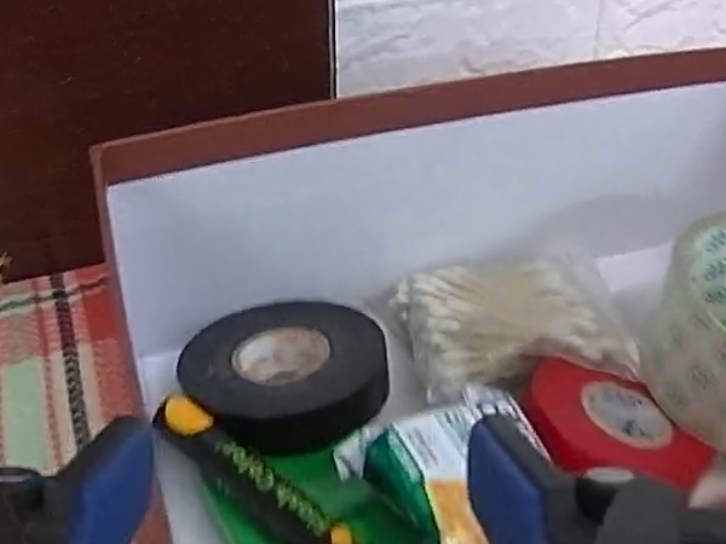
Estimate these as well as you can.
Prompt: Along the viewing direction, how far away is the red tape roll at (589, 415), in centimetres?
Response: 29.6 cm

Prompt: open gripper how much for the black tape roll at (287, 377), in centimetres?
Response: 7.2 cm

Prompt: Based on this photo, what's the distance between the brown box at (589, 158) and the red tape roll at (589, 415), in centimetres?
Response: 11.8 cm

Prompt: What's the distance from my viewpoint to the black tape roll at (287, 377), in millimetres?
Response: 319 mm

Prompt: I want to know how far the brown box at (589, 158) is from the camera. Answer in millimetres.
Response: 365 mm

